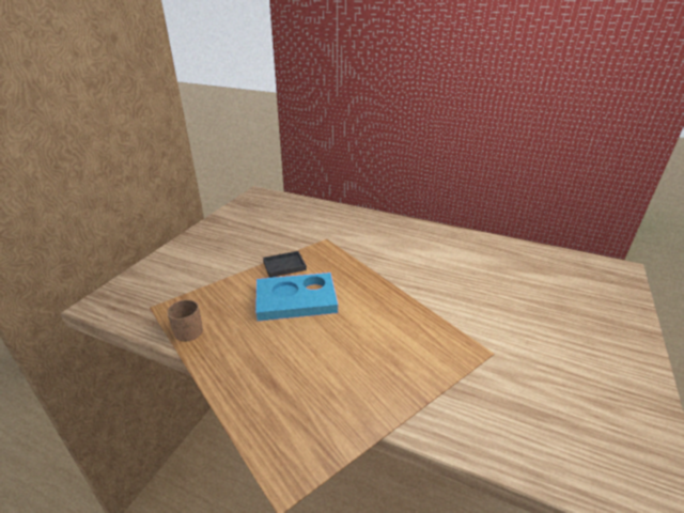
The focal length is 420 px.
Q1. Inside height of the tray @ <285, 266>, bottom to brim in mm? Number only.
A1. 8

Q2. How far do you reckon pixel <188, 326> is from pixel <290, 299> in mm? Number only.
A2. 151

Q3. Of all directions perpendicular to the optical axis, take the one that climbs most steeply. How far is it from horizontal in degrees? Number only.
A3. 57

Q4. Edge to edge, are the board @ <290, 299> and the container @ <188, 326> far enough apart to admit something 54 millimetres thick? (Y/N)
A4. Y

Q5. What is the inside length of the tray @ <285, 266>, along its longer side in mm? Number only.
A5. 61

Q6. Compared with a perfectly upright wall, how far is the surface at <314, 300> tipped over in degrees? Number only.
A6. 89

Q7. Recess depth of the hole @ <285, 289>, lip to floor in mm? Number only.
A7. 9

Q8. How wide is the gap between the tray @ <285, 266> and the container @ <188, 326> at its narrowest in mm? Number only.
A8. 145

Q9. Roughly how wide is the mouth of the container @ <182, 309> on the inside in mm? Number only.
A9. 39

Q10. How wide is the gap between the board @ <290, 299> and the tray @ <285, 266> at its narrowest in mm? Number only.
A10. 24

